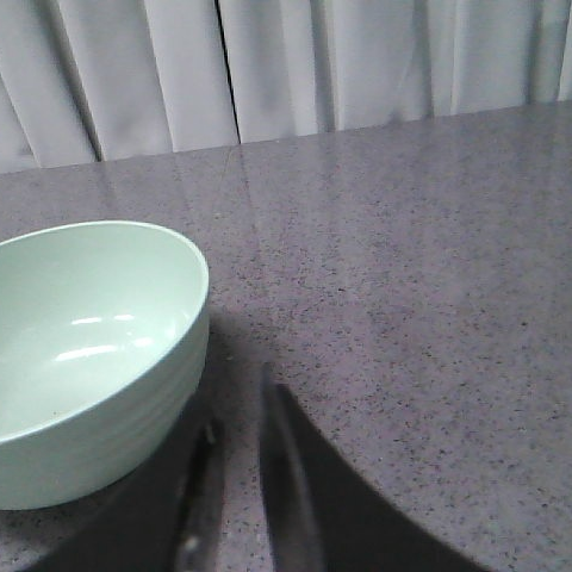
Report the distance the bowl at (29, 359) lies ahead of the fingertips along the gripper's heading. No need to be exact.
About 0.26 m.
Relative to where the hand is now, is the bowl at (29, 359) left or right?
Left.
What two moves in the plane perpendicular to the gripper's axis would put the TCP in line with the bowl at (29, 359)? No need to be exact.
Left by 0.14 m, down by 0.13 m.
